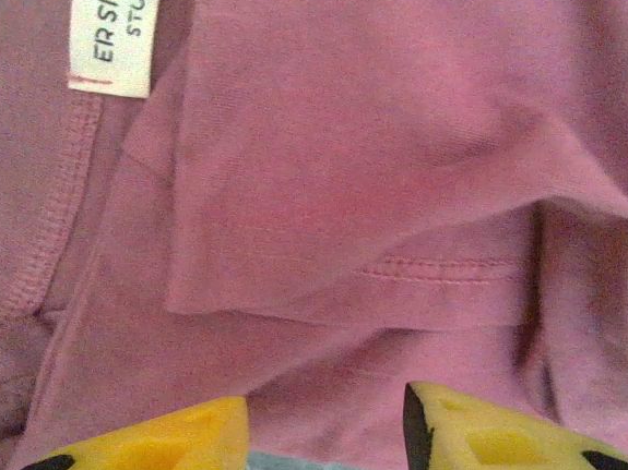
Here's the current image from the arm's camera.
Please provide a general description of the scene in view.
The photo shows a close view of pinkish fabric lying in folds, with visible seams and stitching. A pale label with dark lettering is attached near the upper left. Two gripper fingers reach in from the bottom edge.

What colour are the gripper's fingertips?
The gripper's fingertips are yellow with black markings.

I'd like to know which is nearer the camera: the small white label near (109,38) or the point at (274,420).
small white label near (109,38)

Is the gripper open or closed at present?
It is open.

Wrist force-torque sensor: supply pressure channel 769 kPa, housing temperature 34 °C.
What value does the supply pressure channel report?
769 kPa.

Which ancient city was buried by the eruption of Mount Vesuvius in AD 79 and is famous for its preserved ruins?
The city was Pompeii, in present-day Italy.

